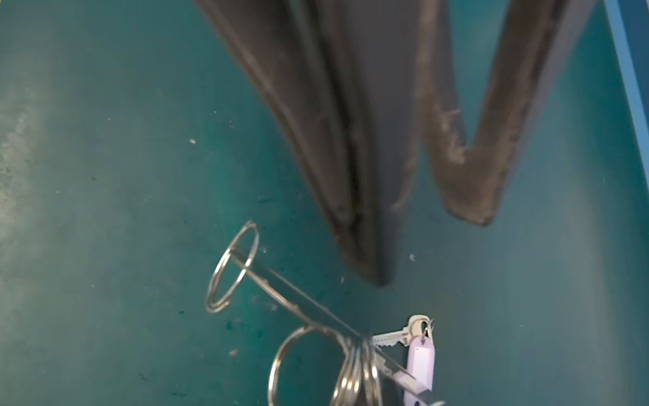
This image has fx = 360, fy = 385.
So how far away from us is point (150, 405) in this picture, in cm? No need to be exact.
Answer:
19 centimeters
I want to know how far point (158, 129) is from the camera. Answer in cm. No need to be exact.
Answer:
22 centimeters
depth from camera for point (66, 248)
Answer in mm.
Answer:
194 millimeters
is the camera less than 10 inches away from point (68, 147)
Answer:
Yes
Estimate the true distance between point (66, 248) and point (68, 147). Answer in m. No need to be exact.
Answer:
0.05 meters
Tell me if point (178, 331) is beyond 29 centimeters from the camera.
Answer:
No
